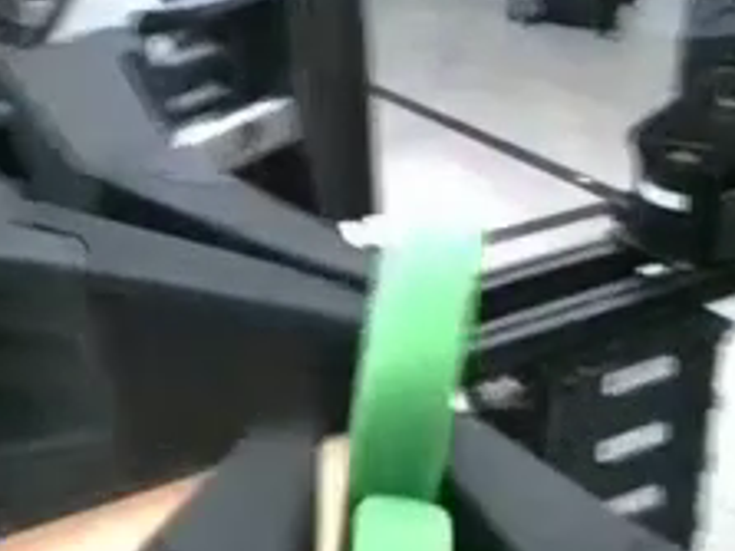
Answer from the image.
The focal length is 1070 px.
(1) Identify whichever of point 565,103 and point 568,308 lies farther from the camera. Tell me briefly.
Solution: In this photo, of point 565,103 and point 568,308, the more distant one is point 565,103.
(2) camera distance: point 97,235 less than point 604,70? (yes/no)
Solution: Yes.
(3) From the camera, how far is point 664,526? A rough figure will do. Tell me briefly.
Solution: Relative to the camera, point 664,526 sits at a depth of 0.64 m.
